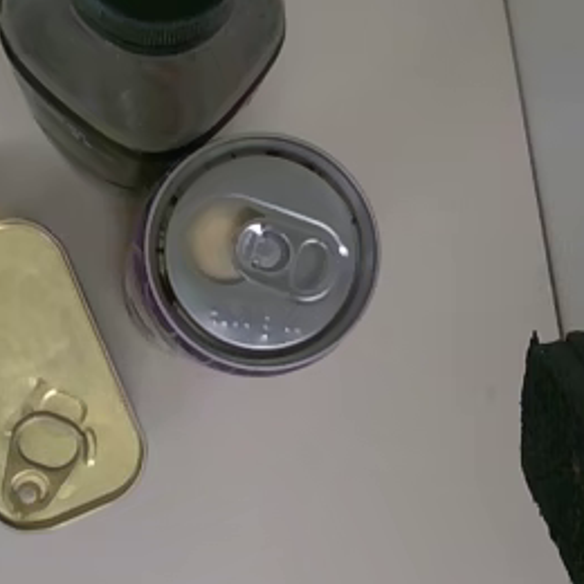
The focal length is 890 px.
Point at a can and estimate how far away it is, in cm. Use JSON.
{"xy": [252, 266], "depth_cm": 20.2}
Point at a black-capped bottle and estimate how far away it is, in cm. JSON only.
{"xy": [142, 14], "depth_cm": 18.5}
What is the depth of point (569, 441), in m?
0.099
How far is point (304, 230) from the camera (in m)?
0.203
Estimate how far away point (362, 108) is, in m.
0.366
